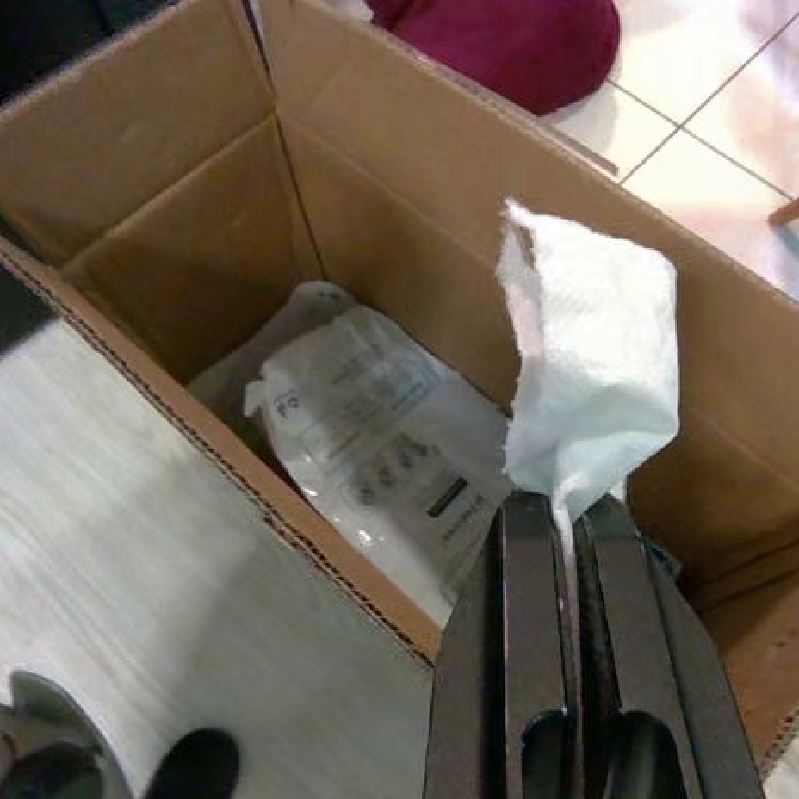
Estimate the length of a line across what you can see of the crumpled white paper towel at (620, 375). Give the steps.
True size ≈ 2.3 cm
Edges: (517, 379), (679, 373)
Size in the image = √((679 − 517)² + (379 − 373)²) = 162 px
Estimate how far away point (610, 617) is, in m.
0.07
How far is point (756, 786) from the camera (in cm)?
6.5
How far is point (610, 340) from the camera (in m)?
0.09
